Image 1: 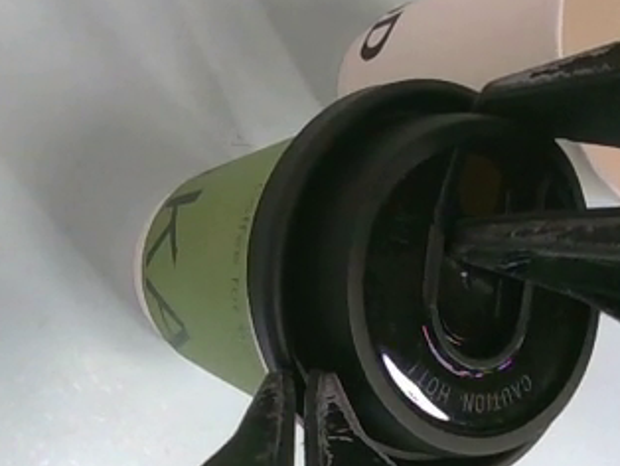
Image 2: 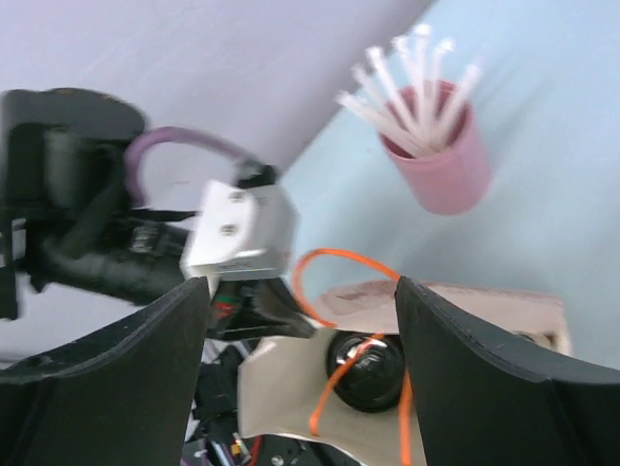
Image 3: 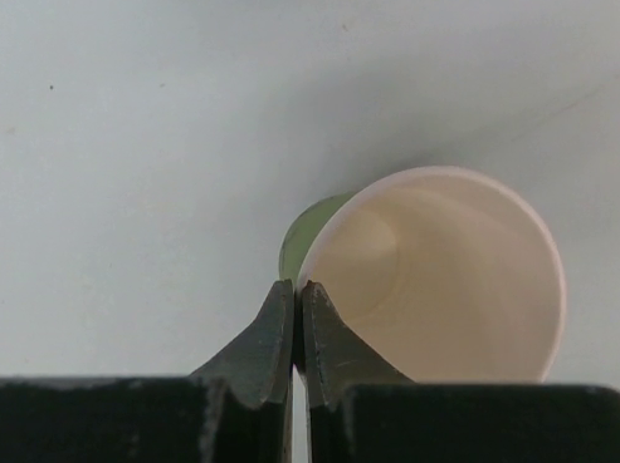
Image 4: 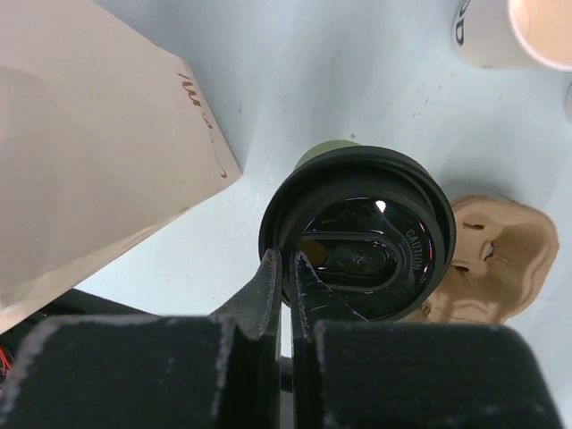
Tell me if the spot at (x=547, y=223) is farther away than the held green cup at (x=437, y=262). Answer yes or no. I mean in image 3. Yes.
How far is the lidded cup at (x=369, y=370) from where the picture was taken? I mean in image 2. Its depth is about 388 millimeters.
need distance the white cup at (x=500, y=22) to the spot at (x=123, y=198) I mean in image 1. The distance is about 122 millimeters.
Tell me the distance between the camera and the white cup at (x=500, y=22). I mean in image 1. It's about 210 millimeters away.
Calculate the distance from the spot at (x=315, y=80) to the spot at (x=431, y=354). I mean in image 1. The distance is about 152 millimeters.
